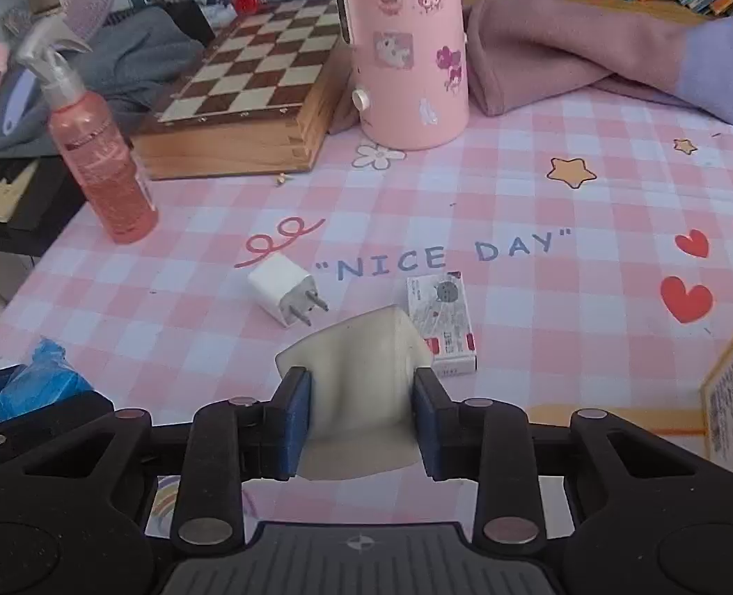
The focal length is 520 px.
- I want to know how far the surface at 347,204 is from the camera. Round it. Use a full sentence.
- The surface at 347,204 is at a depth of 14 in.
- Estimate the distance between the camera and the surface at 665,379. Round it. Use a full sentence.
- In camera coordinates, the surface at 665,379 has a depth of 9 in.
- Would you say the surface at 209,115 or the surface at 262,367 is farther from the camera? Use a full sentence.
- Of the pair the surface at 209,115 and the surface at 262,367, the one farther out is the surface at 209,115.
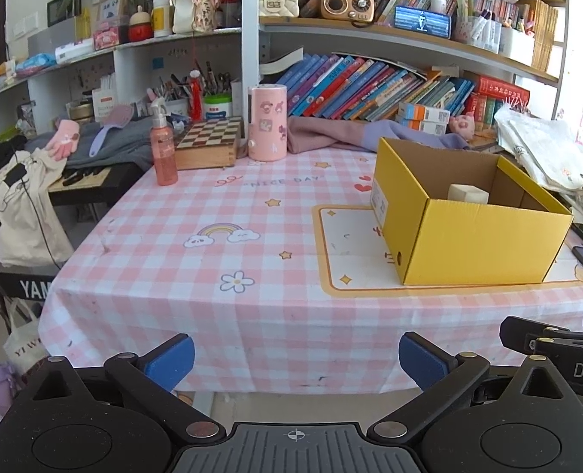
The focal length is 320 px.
- I want to know how far the surface at 33,296 is from the camera. Round it. Use a full sentence.
- The surface at 33,296 is at a depth of 35 in.
- Estimate the distance between the camera and the surface at 210,54. Round it. Use a full sentence.
- In camera coordinates, the surface at 210,54 has a depth of 37 in.
- Would you say the surface at 241,109 or the surface at 428,308 is farther from the camera? Use a full sentence.
- Of the pair the surface at 241,109 and the surface at 428,308, the one farther out is the surface at 241,109.
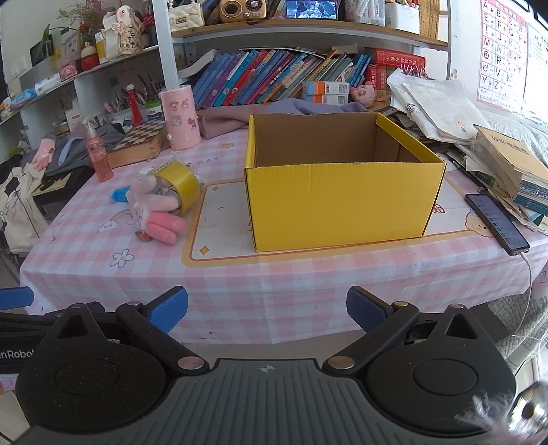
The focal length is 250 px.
- I want to know how far the surface at 460,104 is from the camera. Round it. Use a full sentence.
- The surface at 460,104 is at a depth of 21 in.
- Estimate the distance between the camera and the surface at 286,148. Round it. Use a full sentence.
- In camera coordinates, the surface at 286,148 has a depth of 18 in.
- Would you say the surface at 402,156 or the surface at 239,279 is farther from the camera? Use a full sentence.
- Of the pair the surface at 402,156 and the surface at 239,279, the one farther out is the surface at 402,156.
